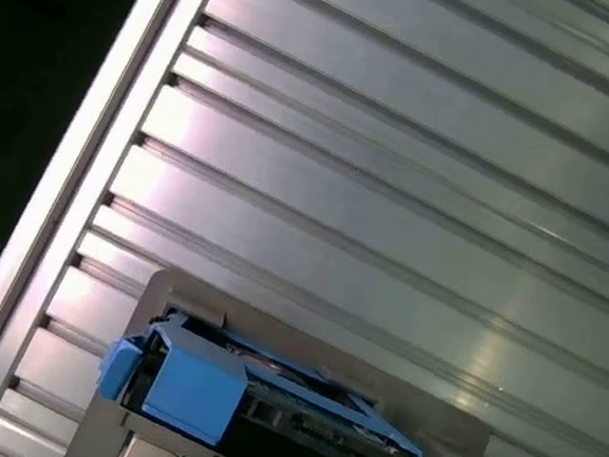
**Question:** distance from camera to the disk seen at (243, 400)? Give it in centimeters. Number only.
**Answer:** 17.3

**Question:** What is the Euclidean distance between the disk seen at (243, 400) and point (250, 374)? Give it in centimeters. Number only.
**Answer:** 3.2

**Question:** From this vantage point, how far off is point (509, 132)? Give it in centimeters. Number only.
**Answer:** 35.2

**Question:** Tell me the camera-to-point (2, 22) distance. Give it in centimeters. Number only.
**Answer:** 105.8

